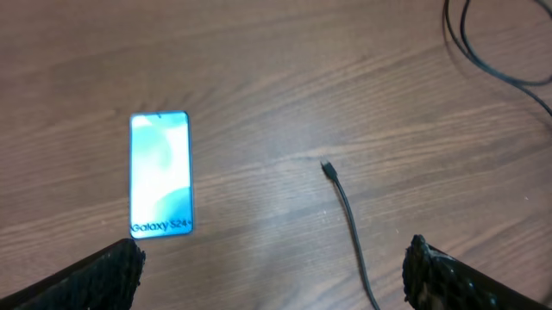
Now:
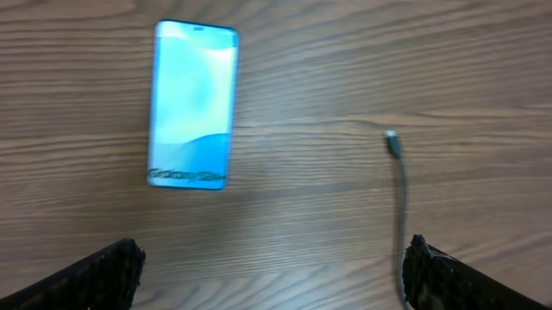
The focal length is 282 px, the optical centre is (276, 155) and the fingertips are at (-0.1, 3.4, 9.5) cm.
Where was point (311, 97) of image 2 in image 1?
[253, 148]
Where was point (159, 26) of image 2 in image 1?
[132, 120]
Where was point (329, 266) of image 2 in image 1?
[300, 291]
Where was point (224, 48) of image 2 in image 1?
[179, 126]
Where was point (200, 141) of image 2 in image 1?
[168, 197]
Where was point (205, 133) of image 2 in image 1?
[171, 189]
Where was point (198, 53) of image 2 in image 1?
[160, 133]
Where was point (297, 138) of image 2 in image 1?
[247, 181]
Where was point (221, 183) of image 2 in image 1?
[190, 228]
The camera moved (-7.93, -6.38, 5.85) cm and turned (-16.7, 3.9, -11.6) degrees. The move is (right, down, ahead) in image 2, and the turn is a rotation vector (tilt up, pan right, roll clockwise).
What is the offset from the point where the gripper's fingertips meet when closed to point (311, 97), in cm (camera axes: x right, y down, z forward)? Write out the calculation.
Match in image 1: (253, 148)
Lens distortion: small
Without the rotation = (253, 148) rotated by (16.7, -3.9, 11.6) degrees = (242, 56)
Disparity in x = 242 - 311 = -69 px
Pixels from centre = 242 - 276 = -34 px
Depth = (focal length × move right - pixels from centre × move ahead) / disparity = (282 × (-7.93) - (-34) × 5.85) / (-69) = (-2236.26 - (-198.9)) / (-69) = -2037.36 / (-69) = 29.5 cm
Right of the camera = (x - centre x) × depth / focal length = (311 - 276) × 29.5 / 282 = 3.7 cm
Down from the camera = (y - centre y) × depth / focal length = (97 - 155) × 29.5 / 282 = -6.1 cm
Offset = (right, down, depth) - fingertips = (3.7, -6.1, 29.5) - (-0.1, 3.4, 9.5) = (3.8, -9.5, 20.0) cm
Between the fingers? no
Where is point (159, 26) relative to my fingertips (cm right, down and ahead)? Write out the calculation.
Match in image 1: (132, 120)
Lens distortion: small
Without the rotation = (132, 120) rotated by (16.7, -3.9, 11.6) degrees = (111, -8)
Disparity in x = 111 - 159 = -48 px
Pixels from centre = 111 - 276 = -165 px
Depth = (focal length × move right - pixels from centre × move ahead) / disparity = (282 × (-7.93) - (-165) × 5.85) / (-48) = (-2236.26 - (-965.25)) / (-48) = -1271.01 / (-48) = 26.5 cm
Right of the camera ≈ -11.1 cm
Down from the camera ≈ -12.3 cm
Offset = (right, down, depth) - fingertips = (-11.1, -12.3, 26.5) - (-0.1, 3.4, 9.5) = (-11.0, -15.7, 17.0) cm
Between the fingers? no
